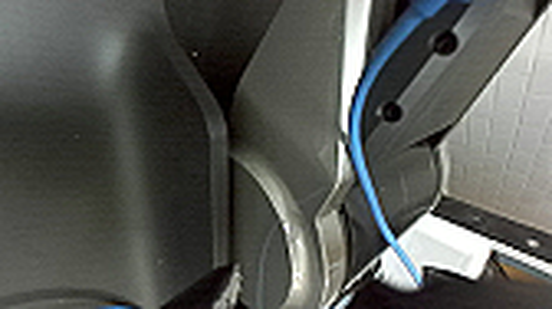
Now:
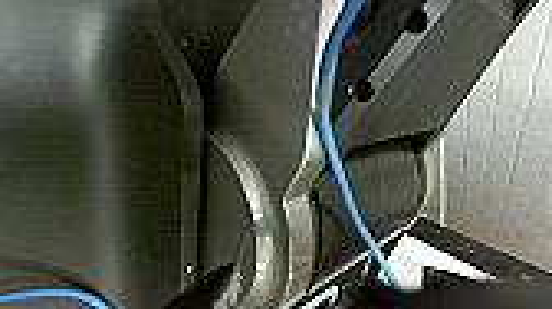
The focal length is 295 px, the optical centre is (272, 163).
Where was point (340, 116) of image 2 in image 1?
[369, 137]
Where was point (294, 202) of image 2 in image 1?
[325, 219]
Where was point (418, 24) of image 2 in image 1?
[446, 44]
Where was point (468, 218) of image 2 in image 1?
[470, 184]
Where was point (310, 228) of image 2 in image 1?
[341, 241]
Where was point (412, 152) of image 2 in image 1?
[428, 147]
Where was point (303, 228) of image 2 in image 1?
[335, 242]
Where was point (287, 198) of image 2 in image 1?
[320, 217]
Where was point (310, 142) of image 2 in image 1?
[342, 168]
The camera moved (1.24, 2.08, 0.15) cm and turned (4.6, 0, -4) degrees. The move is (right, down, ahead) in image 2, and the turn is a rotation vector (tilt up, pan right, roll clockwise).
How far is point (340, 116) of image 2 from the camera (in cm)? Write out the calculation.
Same point in image 1: (369, 137)
Lens distortion: small
Corrected for the turn = (369, 137) rotated by (-4.6, 0, 4) degrees = (369, 168)
Disparity in y = 168 - 116 = 52 px
Pixels from centre = 168 - 163 = 5 px
Depth = (focal length * move down - pixels from centre * move ahead) / disparity = (295 * 2.08 - 5 * 0.15) / 52 = (613.6 - 0.75) / 52 = 612.85 / 52 = 11.8 cm
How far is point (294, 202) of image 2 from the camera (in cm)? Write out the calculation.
Same point in image 1: (325, 219)
Lens distortion: small
Corrected for the turn = (325, 219) rotated by (-4.6, 0, 4) degrees = (321, 248)
Disparity in y = 248 - 202 = 46 px
Pixels from centre = 248 - 163 = 85 px
Depth = (focal length * move down - pixels from centre * move ahead) / disparity = (295 * 2.08 - 85 * 0.15) / 46 = (613.6 - 12.75) / 46 = 600.85 / 46 = 13.1 cm
